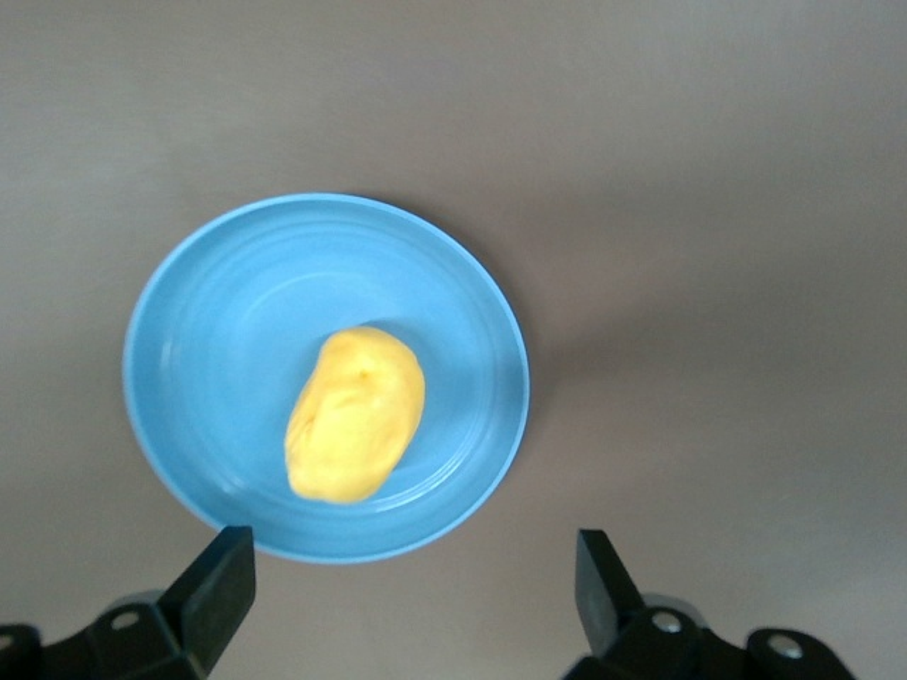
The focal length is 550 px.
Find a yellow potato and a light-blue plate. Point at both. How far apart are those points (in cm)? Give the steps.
Yellow potato: at (357, 414), depth ≈ 24.8 cm
Light-blue plate: at (234, 315), depth ≈ 28.0 cm
Gap across the image ≈ 8.3 cm
Depth gap = 28.0 − 24.8 = 3.2 cm
Total distance = √(gap across the image² + depth gap²) = √(8.3² + 3.2²) = 8.9 cm
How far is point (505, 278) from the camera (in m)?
0.28
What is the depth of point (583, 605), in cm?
13.9
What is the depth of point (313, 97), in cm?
25.4
